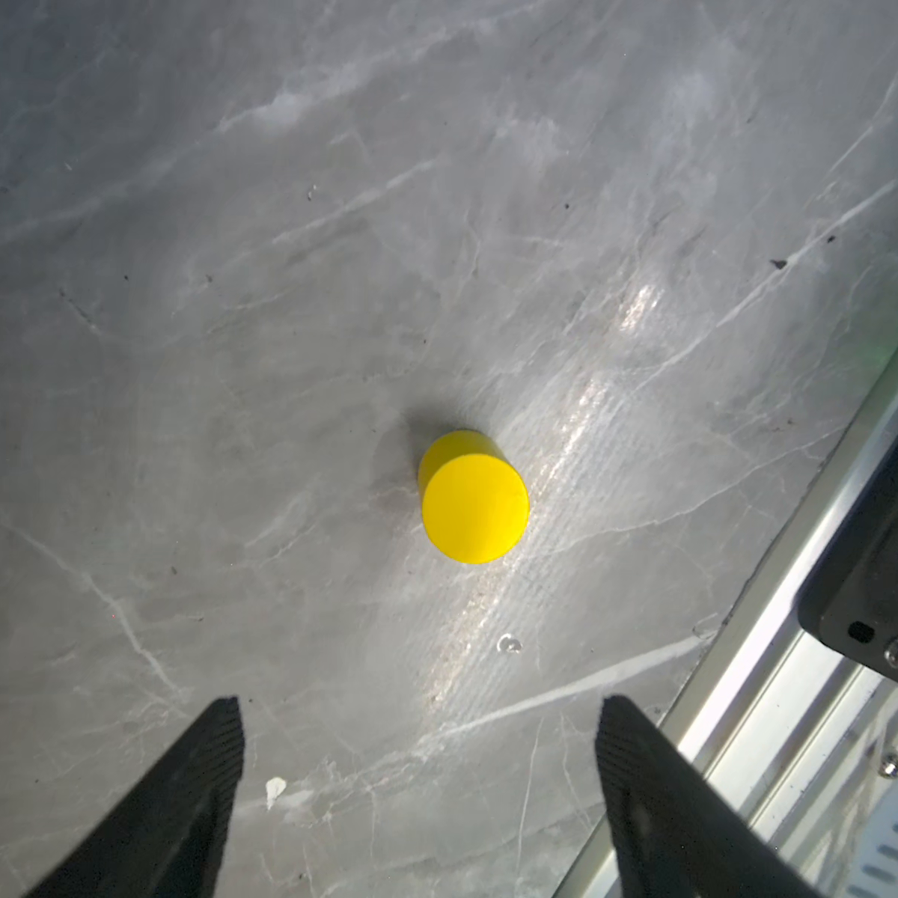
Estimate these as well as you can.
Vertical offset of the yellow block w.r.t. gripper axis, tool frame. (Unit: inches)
0.6 inches up

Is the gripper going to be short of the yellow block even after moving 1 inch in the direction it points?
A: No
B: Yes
B

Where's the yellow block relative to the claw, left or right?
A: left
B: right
B

